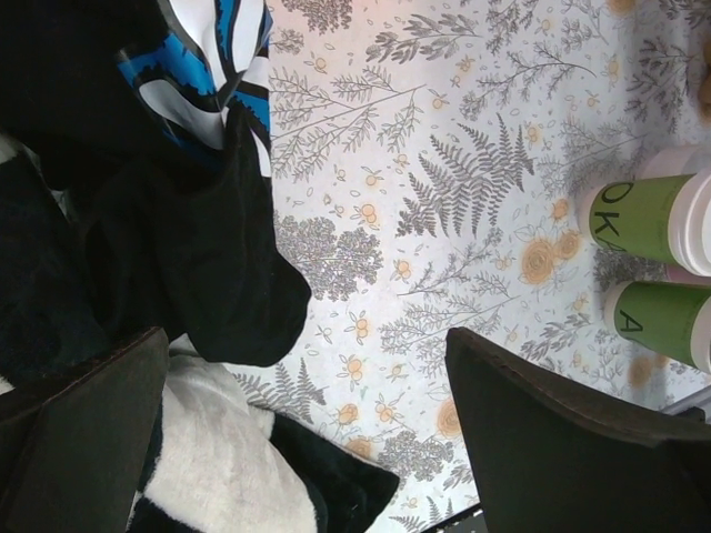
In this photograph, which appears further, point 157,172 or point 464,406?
point 157,172

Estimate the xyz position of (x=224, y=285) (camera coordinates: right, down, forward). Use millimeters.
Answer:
(-72, 11, 256)

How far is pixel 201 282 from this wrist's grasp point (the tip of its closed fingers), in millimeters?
121

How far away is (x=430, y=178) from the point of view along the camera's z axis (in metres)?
0.416

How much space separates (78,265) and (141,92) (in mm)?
102

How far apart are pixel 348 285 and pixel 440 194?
11.4cm

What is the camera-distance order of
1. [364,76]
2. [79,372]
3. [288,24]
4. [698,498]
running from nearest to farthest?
[698,498] < [79,372] < [288,24] < [364,76]

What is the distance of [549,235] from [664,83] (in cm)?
21.0

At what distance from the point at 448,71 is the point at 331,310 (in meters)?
0.222

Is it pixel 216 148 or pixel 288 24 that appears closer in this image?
pixel 216 148

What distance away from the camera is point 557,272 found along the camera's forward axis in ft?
1.634

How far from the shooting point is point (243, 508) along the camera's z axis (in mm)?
263

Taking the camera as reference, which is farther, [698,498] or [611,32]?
[611,32]

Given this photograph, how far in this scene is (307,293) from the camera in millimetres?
362

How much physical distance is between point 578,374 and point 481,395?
1.554 feet

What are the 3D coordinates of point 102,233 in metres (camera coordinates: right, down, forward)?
(-0.130, -0.017, 0.234)

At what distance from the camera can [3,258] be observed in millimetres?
190

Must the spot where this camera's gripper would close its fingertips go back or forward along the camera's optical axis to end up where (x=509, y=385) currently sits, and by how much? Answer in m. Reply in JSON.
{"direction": "back", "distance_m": 0.045}

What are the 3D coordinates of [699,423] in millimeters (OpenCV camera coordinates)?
(55, 25, 81)

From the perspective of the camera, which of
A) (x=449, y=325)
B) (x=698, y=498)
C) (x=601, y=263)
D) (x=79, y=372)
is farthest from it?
(x=601, y=263)

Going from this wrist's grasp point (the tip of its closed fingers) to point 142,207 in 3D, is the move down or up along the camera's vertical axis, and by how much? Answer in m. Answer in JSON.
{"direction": "up", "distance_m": 0.049}

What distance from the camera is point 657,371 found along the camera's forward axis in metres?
0.596

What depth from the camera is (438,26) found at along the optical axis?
397 mm

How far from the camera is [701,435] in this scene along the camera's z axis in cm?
6.5

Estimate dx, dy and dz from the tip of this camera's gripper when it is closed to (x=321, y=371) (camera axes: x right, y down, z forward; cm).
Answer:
(-1.4, 6.8, 25.0)

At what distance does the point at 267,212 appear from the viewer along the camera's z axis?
30.2 centimetres

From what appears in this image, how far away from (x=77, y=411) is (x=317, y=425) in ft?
1.104
